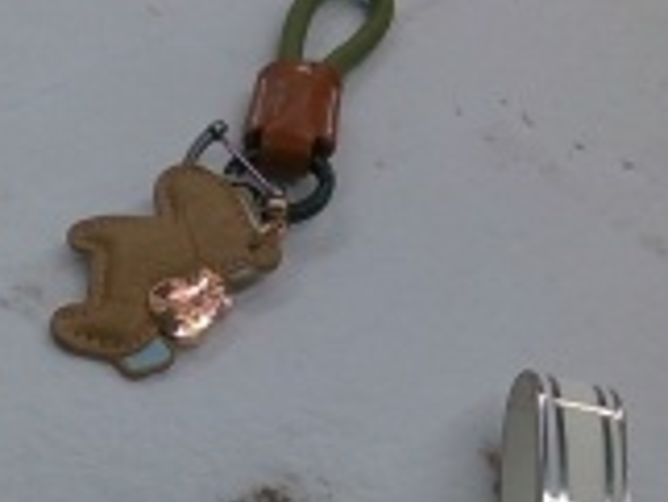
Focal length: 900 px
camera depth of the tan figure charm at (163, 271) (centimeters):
19.7
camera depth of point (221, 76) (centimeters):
26.4
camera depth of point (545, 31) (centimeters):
32.2
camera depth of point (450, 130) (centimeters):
27.1
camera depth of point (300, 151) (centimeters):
23.2
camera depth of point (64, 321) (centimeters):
18.7
